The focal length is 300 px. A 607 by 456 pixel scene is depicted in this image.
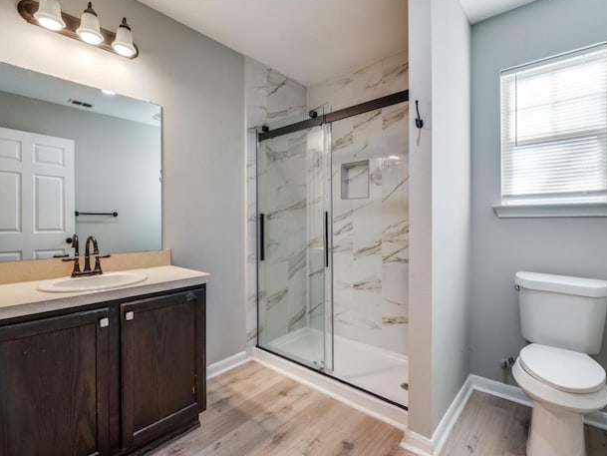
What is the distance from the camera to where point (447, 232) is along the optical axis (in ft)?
5.62

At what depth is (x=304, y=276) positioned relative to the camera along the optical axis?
271 centimetres

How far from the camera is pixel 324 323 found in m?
2.42

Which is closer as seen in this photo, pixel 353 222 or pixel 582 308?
pixel 582 308

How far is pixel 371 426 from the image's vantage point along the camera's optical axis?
1759 mm

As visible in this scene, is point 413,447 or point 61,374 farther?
point 413,447

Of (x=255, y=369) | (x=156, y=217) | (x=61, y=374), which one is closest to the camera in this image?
(x=61, y=374)

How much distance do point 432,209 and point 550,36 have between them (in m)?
1.46

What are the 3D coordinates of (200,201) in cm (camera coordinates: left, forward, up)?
(77, 229, 20)

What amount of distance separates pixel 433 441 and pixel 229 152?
232 centimetres

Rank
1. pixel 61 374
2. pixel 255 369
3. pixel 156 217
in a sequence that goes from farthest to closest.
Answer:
pixel 255 369, pixel 156 217, pixel 61 374

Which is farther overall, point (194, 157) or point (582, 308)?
point (194, 157)

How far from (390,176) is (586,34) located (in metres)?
1.39

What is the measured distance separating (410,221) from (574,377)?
3.37ft

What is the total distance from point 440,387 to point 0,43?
9.31 feet

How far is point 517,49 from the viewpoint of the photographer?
2.01 m

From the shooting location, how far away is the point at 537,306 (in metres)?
1.81

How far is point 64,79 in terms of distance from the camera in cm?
169

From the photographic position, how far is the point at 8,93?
153 cm

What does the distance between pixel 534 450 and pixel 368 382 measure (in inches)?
38.6

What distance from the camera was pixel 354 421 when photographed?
180 cm

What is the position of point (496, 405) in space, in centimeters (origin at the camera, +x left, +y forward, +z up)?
(-127, 198, -116)

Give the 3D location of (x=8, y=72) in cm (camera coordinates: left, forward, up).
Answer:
(148, 152, 78)
